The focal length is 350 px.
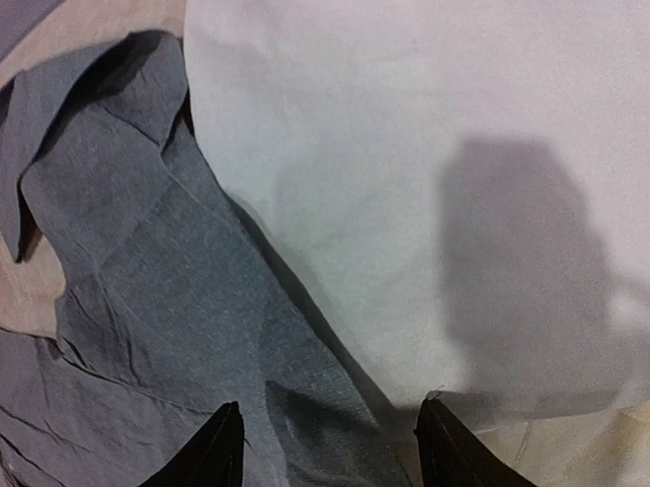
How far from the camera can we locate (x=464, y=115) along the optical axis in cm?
8.1

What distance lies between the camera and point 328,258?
0.092 m

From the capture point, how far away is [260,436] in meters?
0.135

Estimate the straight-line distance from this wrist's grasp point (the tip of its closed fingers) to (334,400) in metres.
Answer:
0.018

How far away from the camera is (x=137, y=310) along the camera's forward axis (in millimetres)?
143

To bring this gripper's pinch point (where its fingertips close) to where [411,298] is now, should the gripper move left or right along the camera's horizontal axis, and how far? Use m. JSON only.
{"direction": "right", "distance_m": 0.021}

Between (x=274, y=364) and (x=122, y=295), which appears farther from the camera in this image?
(x=122, y=295)

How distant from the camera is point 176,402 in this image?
14.9cm

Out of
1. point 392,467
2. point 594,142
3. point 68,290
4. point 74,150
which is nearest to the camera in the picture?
point 594,142

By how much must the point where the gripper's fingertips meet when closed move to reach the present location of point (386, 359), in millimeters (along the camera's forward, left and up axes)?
(1, -16, 19)

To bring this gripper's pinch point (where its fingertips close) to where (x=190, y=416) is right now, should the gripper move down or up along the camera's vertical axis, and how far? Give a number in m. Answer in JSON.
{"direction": "down", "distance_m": 0.034}

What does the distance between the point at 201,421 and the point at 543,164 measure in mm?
175

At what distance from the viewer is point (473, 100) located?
8.1cm

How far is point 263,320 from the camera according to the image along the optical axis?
12.1cm

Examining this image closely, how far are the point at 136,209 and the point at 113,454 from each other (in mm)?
194

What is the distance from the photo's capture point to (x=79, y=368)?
0.587 feet

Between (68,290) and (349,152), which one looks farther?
(68,290)

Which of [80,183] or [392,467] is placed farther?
[80,183]

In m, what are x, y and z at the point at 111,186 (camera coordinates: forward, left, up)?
(0.134, 0.097, 0.025)

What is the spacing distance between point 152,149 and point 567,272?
6.17 inches

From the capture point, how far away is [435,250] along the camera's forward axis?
0.084 metres

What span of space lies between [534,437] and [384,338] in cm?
9.5

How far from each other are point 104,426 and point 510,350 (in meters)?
0.252

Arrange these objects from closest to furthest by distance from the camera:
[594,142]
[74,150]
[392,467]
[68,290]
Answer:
[594,142]
[392,467]
[74,150]
[68,290]

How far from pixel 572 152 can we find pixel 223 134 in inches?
3.91

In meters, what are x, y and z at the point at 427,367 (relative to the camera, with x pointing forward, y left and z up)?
(0.091, -0.028, -0.035)

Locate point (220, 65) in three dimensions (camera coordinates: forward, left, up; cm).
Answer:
(9.6, 3.3, 5.6)
